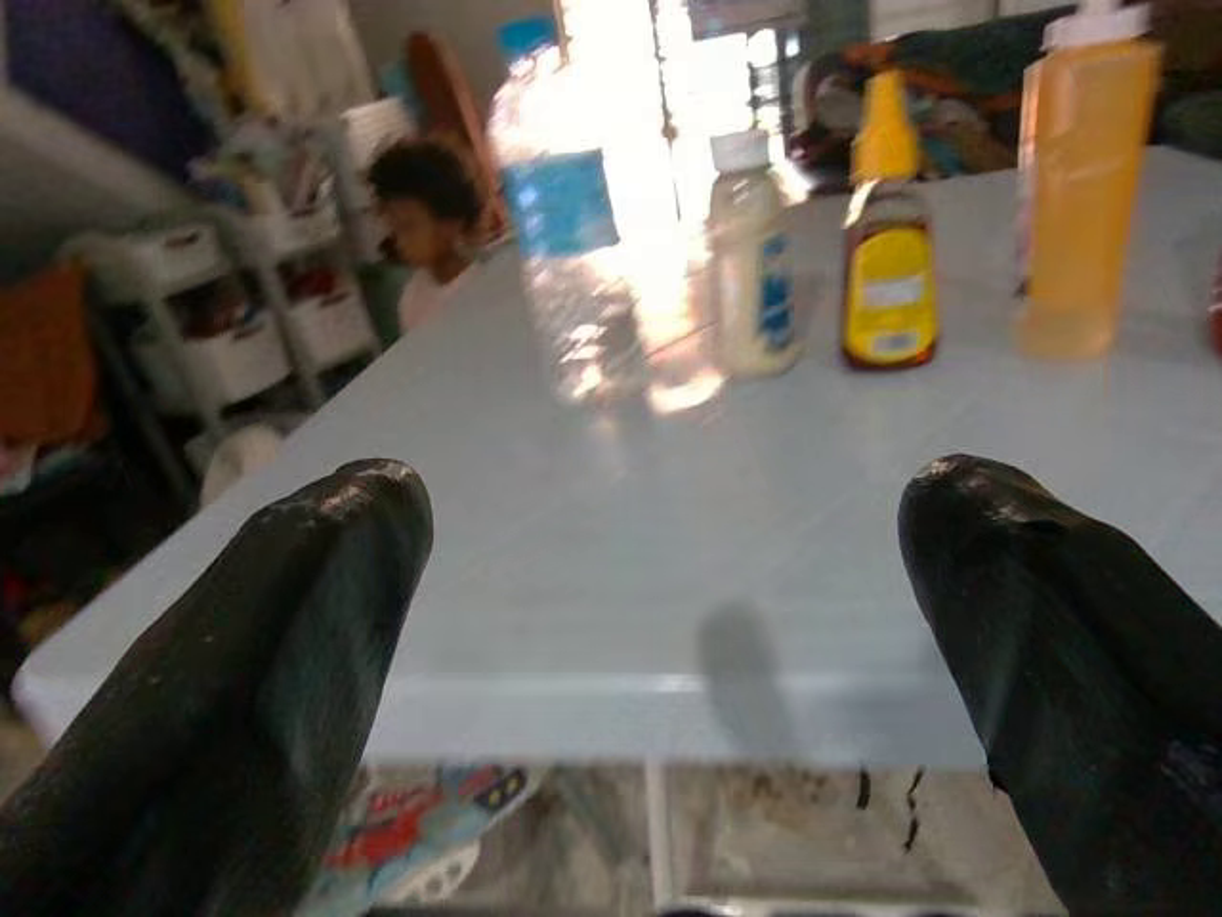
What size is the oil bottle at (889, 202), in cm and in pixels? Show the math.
True size ≈ 15.0 cm
Opposite edges: (889, 71), (889, 367)
Apparent size = 367 - 71 = 296 px
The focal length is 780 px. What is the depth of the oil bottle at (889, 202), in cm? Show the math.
Distance = focal length · true size / apparent size = 780 · 15.0 / 296 = 39.5 cm
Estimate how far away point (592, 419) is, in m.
0.459
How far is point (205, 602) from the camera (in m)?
0.066
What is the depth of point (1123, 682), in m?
0.060
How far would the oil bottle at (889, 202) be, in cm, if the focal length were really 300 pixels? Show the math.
Distance = focal length · true size / apparent size = 300 · 15.0 / 296 = 15.2 cm
